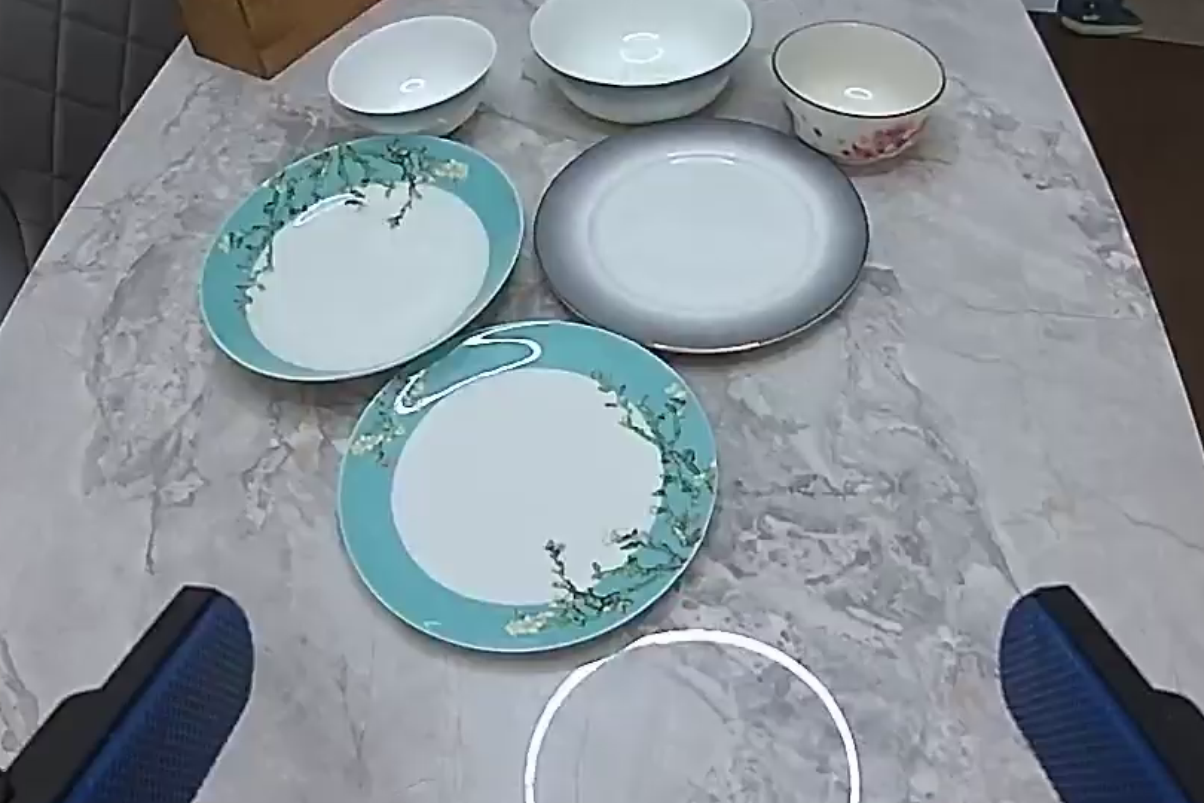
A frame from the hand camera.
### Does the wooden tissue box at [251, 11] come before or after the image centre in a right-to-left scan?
After.

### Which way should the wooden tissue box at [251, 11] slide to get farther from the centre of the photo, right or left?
Left.

